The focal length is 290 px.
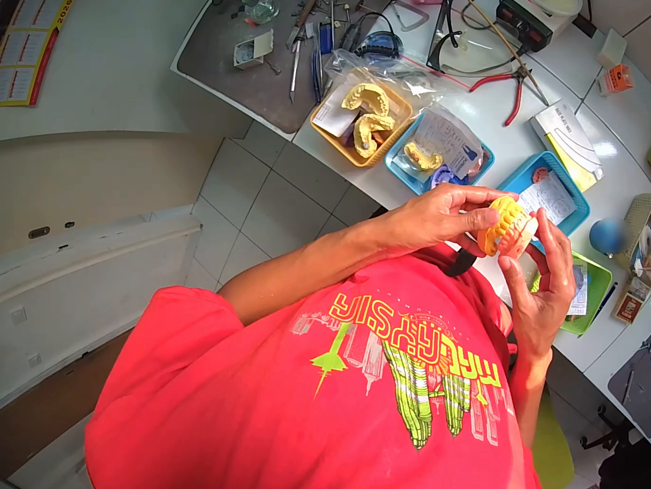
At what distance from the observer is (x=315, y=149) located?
54.8cm

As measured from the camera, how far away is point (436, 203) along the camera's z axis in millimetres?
271

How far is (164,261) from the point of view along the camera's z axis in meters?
1.644

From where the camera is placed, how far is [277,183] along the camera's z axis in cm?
149.1

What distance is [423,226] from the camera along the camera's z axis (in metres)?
0.264

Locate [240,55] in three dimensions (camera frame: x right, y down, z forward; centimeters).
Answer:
(-19.6, -40.9, 52.4)

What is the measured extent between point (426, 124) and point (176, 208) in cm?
193.1

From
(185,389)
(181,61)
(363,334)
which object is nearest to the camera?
(185,389)

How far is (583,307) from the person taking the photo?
1.153ft

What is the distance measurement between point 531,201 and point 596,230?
0.149 metres

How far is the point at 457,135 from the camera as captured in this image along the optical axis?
371 mm

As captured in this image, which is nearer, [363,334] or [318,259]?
[363,334]

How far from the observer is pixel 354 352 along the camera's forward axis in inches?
8.09

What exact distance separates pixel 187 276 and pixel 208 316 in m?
1.833

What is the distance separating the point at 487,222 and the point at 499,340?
166mm

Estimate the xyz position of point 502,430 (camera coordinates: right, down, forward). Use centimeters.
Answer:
(14.8, 16.1, 18.1)

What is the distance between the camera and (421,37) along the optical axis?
40.7cm

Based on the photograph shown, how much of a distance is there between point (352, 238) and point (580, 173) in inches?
16.04

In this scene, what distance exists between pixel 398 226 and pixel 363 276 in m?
0.074

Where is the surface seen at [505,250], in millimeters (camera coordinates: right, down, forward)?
(177, 4, 251)

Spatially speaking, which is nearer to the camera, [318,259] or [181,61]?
[318,259]

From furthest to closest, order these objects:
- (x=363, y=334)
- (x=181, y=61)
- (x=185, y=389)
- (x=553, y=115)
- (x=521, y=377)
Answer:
1. (x=181, y=61)
2. (x=553, y=115)
3. (x=521, y=377)
4. (x=363, y=334)
5. (x=185, y=389)

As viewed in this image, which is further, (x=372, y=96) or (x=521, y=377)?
(x=372, y=96)
